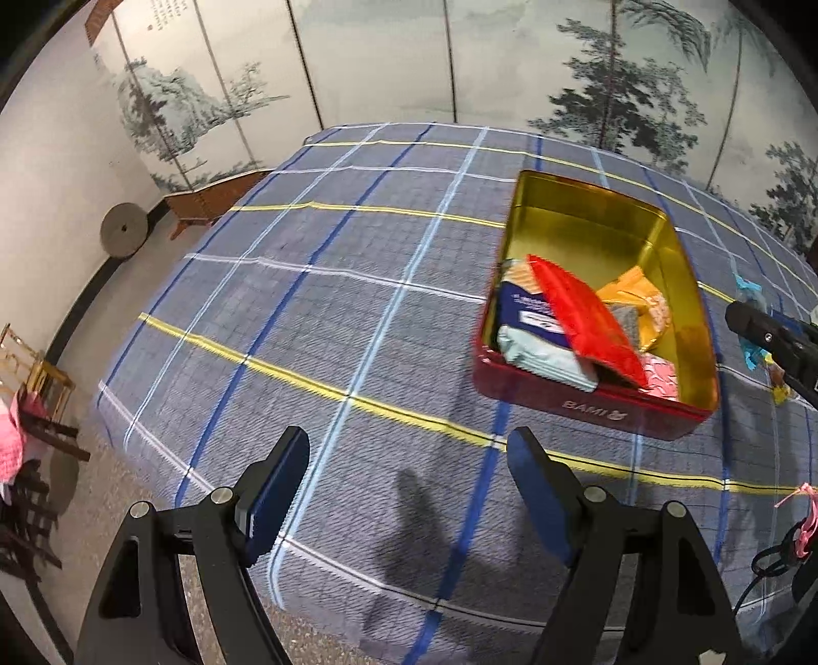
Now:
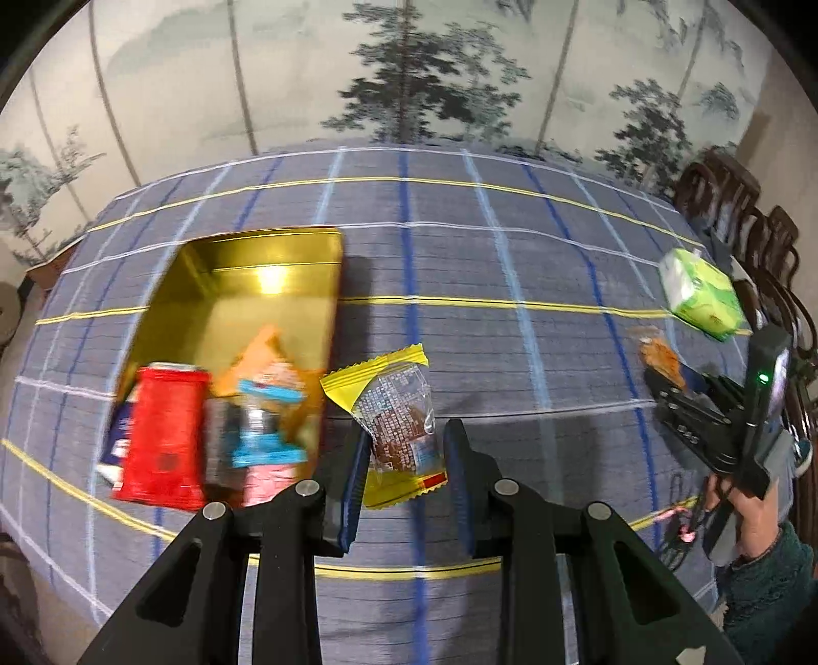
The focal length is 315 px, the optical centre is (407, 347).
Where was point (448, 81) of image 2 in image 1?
[644, 112]
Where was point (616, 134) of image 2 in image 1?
[768, 192]
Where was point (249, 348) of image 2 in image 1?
[626, 275]
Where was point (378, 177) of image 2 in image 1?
[638, 183]
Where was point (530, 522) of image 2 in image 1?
on the gripper
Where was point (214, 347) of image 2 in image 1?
hidden
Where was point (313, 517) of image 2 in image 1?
on the gripper
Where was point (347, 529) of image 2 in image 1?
on the gripper
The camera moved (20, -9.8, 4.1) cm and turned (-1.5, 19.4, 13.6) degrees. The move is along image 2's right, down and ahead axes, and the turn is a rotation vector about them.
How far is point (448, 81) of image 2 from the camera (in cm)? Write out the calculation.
Same point in image 1: (644, 112)
Lens distortion: too large to triangulate
Estimated depth ≈ 65.4 cm
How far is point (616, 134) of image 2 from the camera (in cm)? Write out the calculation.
Same point in image 1: (768, 192)
Lens distortion: too large to triangulate
Estimated depth ≈ 75.2 cm
